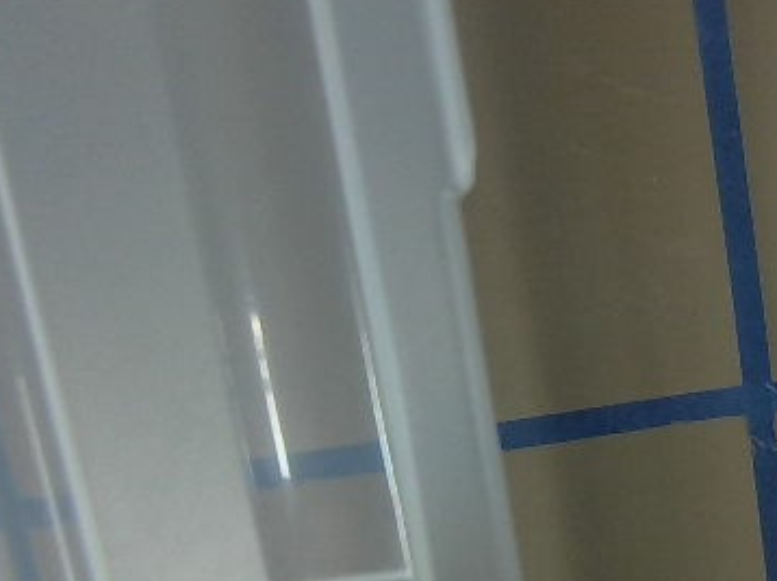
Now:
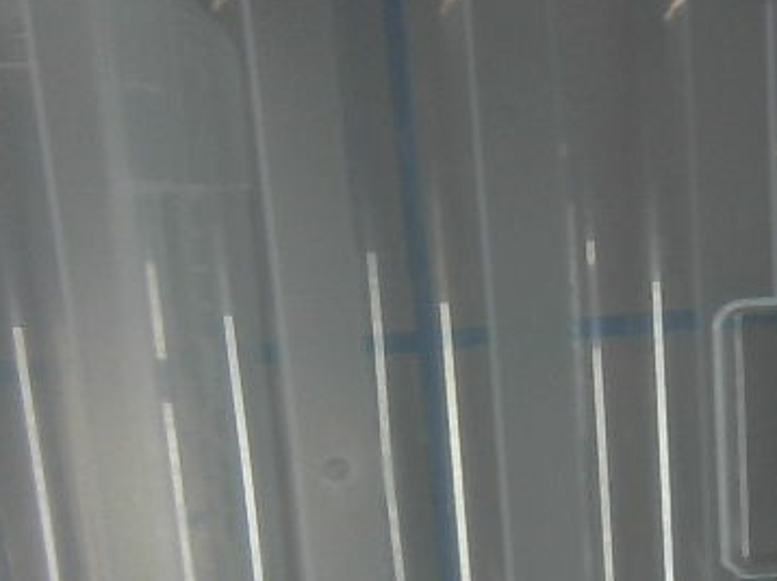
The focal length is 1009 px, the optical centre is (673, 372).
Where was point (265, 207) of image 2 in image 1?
out of view
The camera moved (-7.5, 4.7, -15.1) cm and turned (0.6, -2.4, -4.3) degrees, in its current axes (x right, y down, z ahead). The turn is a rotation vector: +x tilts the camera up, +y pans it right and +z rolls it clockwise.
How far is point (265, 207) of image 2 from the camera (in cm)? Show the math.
Same point in image 1: out of view, so can't triangulate
Estimated depth ≈ 45.0 cm
